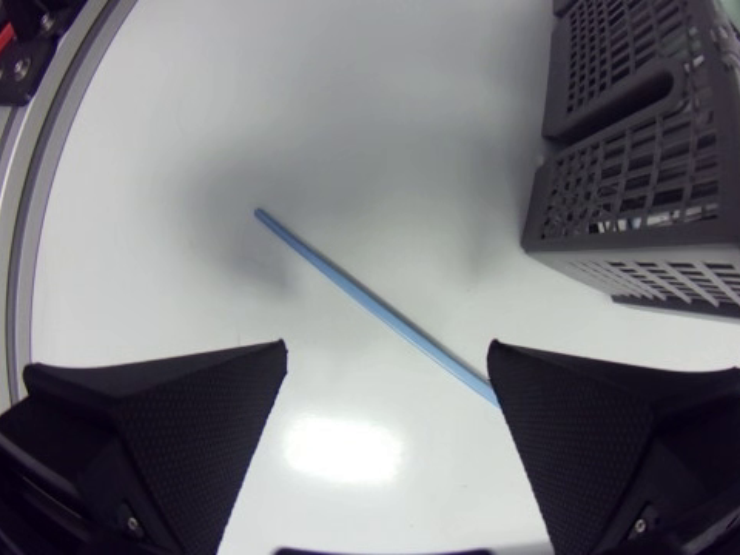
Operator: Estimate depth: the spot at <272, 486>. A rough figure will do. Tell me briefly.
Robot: The camera is 153 mm from the spot at <272, 486>.
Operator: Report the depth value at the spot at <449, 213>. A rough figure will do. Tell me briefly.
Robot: Somewhere near 155 mm.
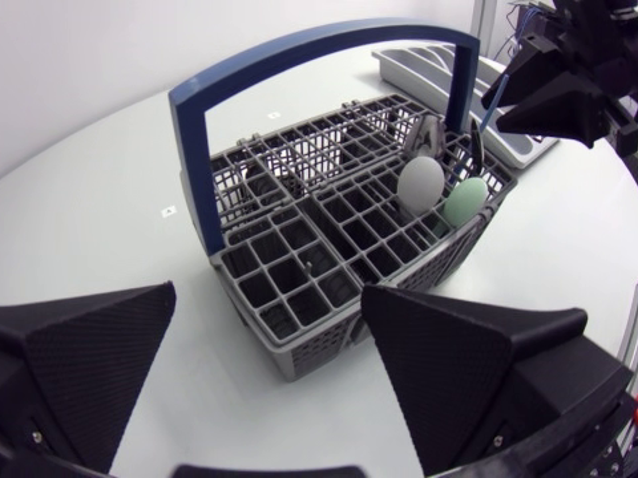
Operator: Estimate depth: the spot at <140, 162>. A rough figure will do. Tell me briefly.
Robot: The camera is 383 mm from the spot at <140, 162>.
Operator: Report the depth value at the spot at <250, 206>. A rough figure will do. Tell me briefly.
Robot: Somewhere near 177 mm.
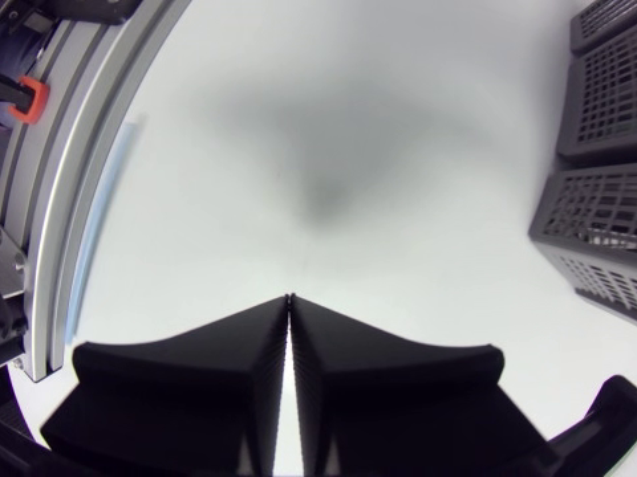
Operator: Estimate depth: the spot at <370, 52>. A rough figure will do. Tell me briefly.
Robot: The camera is 147 mm from the spot at <370, 52>.
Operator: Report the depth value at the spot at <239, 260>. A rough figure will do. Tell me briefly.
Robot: Somewhere near 163 mm.
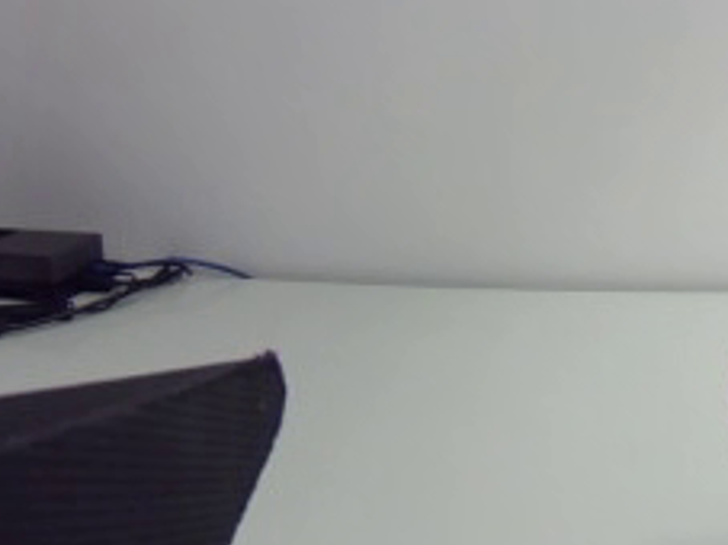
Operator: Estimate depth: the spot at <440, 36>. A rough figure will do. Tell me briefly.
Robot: The camera is 742 mm from the spot at <440, 36>.
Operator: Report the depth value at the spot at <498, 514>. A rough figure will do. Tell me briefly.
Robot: Somewhere near 397 mm.
